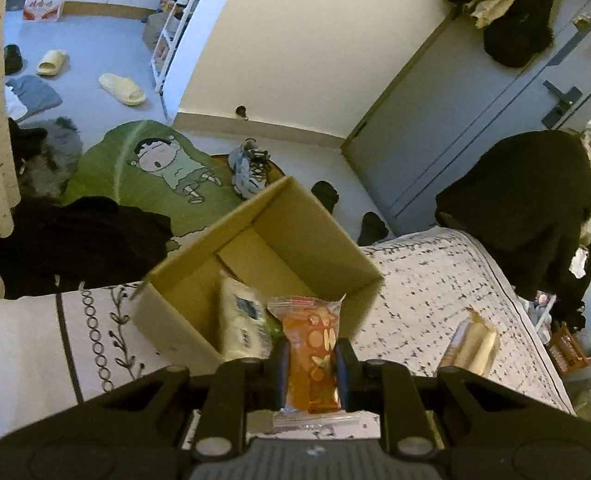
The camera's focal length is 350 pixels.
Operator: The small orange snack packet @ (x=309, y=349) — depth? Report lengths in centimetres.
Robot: Approx. 13.2 centimeters
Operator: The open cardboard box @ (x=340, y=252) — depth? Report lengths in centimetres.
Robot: Approx. 35.9 centimeters
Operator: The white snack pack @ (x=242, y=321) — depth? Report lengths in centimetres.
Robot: Approx. 27.9 centimeters
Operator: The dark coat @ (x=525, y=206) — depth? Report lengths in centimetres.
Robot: Approx. 64.5 centimeters
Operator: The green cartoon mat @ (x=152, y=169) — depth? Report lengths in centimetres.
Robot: Approx. 100.0 centimeters
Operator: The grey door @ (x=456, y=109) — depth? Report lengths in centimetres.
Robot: Approx. 123.8 centimeters
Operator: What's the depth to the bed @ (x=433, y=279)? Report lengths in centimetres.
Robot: Approx. 55.2 centimeters
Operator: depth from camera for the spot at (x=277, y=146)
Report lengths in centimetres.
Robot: Approx. 142.4 centimeters
